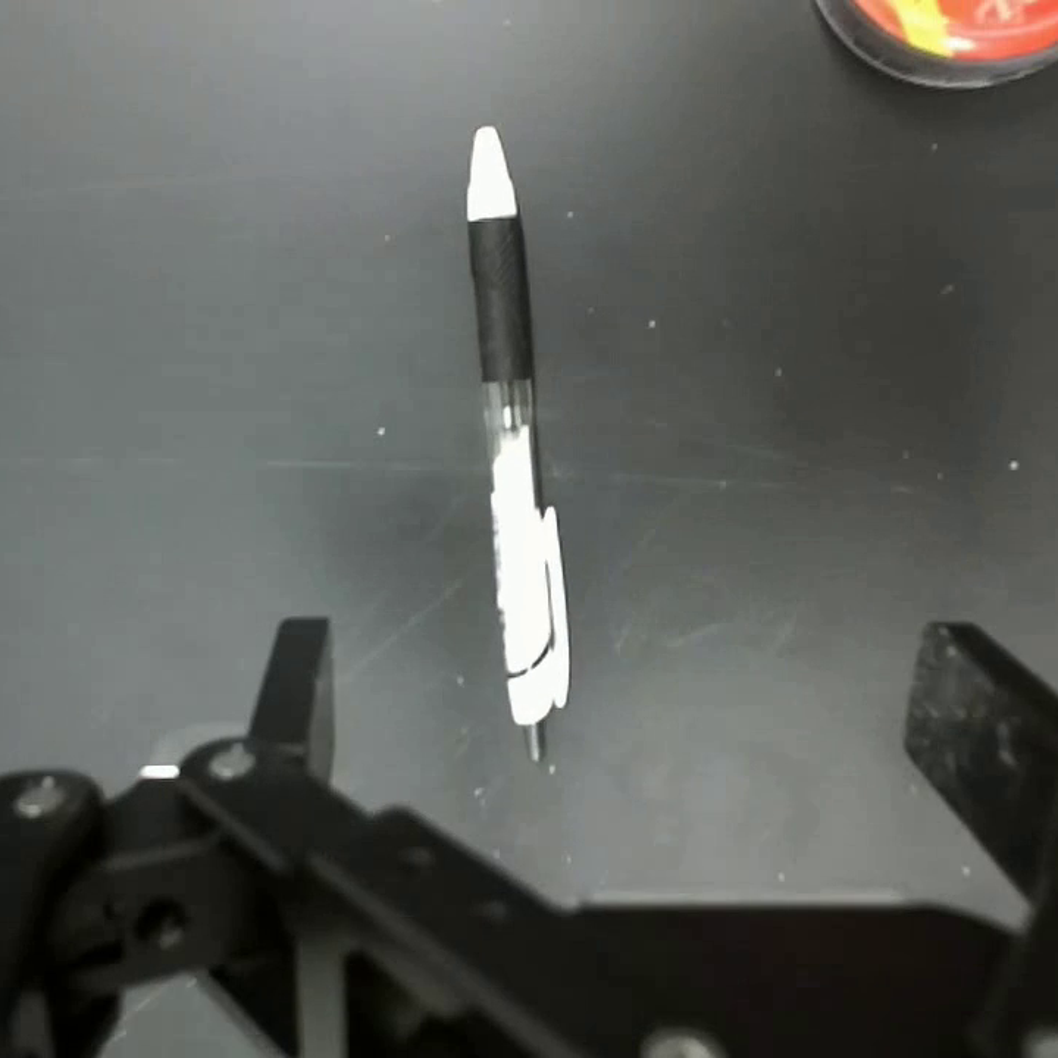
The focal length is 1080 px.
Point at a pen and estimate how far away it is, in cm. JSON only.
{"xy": [528, 553], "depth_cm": 24.7}
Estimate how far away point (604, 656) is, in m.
0.249
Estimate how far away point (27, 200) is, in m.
0.257
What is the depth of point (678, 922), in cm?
9.4
